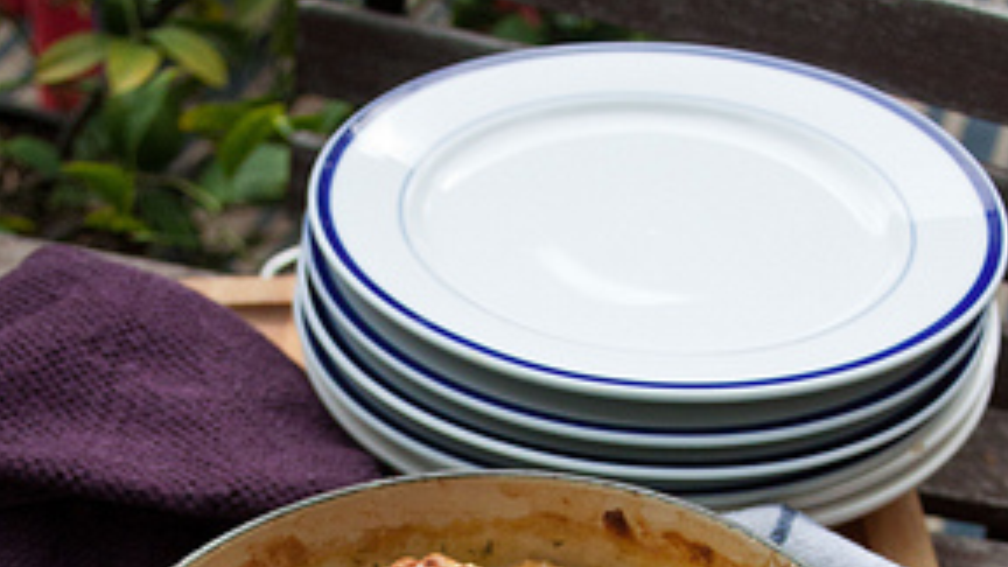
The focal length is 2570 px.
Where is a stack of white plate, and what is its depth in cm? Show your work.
Location: (656, 274)
Endpoints: (306, 246), (992, 302)
Size in pixels = √((992 - 306)² + (302 - 246)²) = 688 px
Actual size ≈ 27.0 cm
Distance = focal length · actual size / size in pixels = 2570 · 27.0 / 688 = 100.9 cm
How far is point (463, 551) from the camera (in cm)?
89.0
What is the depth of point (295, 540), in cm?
86.5
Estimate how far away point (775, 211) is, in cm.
106.0
